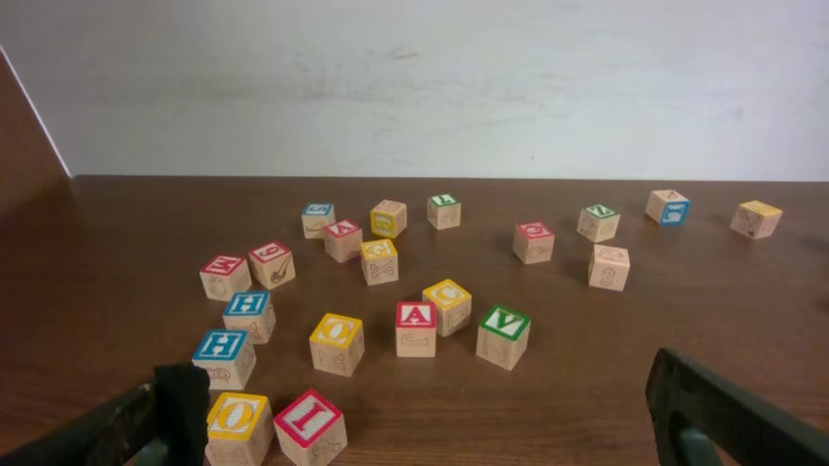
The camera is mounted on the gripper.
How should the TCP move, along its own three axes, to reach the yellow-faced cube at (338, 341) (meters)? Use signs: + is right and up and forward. -0.054, -0.126, 0.161
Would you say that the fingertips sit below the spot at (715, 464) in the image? no
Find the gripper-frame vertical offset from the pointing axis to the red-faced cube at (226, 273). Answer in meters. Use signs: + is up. -0.121
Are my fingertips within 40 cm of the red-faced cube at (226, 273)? yes
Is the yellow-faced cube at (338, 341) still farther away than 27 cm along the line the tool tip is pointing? no
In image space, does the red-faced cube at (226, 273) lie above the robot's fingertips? yes
